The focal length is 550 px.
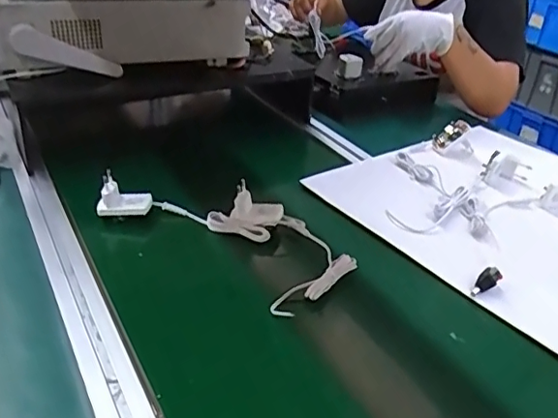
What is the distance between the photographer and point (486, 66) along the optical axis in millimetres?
1034

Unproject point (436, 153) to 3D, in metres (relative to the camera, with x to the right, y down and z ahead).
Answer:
(0.257, -0.091, 0.895)

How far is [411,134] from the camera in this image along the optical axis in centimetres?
109.3

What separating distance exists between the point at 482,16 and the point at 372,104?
0.357m

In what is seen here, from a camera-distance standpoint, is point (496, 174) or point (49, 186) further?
point (496, 174)

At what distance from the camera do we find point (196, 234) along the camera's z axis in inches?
25.63

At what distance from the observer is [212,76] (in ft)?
2.922

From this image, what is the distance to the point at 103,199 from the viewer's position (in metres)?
0.651

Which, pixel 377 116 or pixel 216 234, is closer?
pixel 216 234

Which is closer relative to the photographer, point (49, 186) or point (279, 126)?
point (49, 186)

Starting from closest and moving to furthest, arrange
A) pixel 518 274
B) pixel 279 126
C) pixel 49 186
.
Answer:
1. pixel 518 274
2. pixel 49 186
3. pixel 279 126

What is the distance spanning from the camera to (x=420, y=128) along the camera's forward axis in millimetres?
1088

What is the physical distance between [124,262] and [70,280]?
10.7cm

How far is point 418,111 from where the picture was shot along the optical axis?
1099mm

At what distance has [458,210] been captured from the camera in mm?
701

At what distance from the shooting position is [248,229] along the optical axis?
0.647 metres

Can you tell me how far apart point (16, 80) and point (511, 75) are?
2.863ft

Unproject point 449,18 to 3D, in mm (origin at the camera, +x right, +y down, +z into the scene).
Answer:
(298, -334, 961)

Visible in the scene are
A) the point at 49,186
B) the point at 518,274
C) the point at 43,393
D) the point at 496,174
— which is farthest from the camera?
the point at 496,174

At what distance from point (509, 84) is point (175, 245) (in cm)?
77.2

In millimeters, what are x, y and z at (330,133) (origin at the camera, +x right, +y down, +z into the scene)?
(95, -139, 1004)

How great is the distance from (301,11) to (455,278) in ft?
2.609

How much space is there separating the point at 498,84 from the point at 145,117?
849 mm
